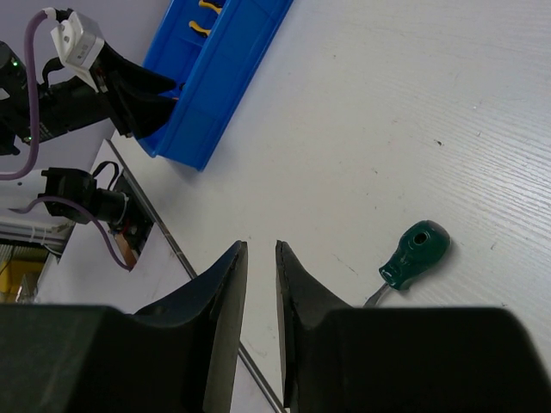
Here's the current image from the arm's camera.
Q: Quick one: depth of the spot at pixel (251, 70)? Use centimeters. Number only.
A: 49.4
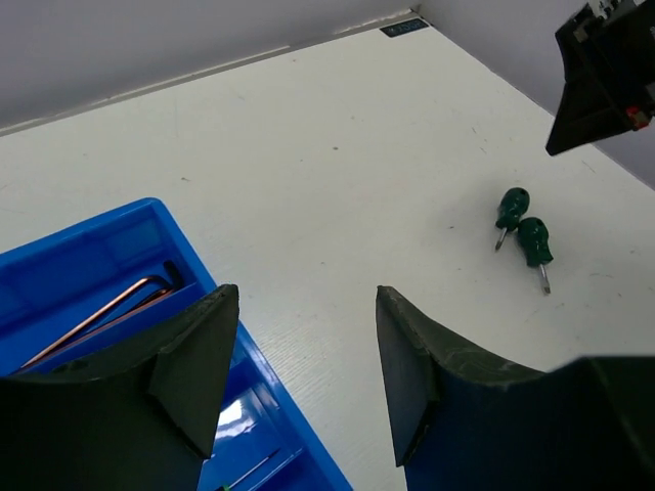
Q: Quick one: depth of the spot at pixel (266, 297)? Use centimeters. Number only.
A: 42.2
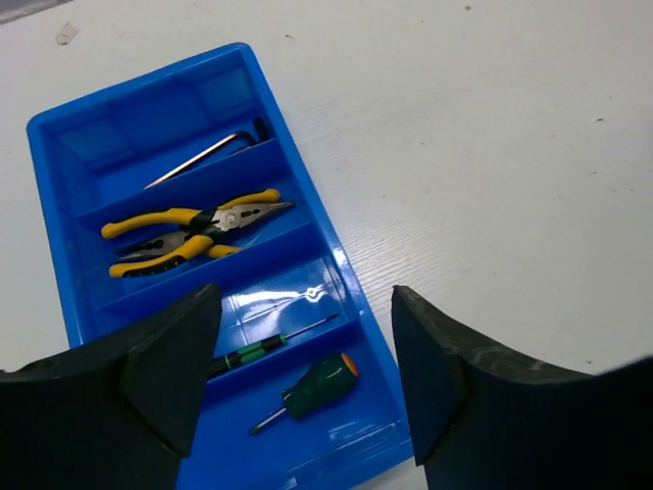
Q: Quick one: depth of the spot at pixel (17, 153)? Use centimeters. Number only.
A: 42.0
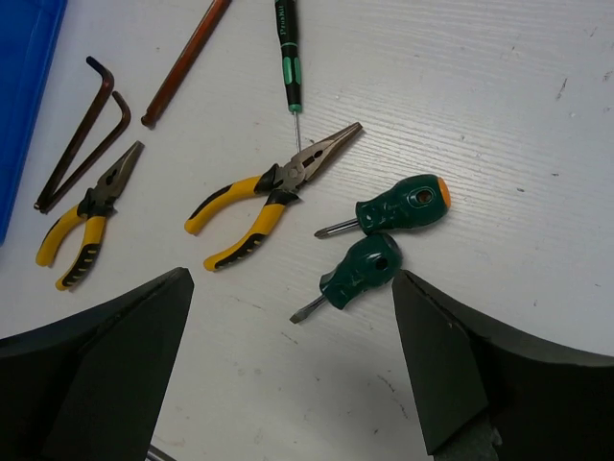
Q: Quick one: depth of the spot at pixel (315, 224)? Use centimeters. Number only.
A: 28.9
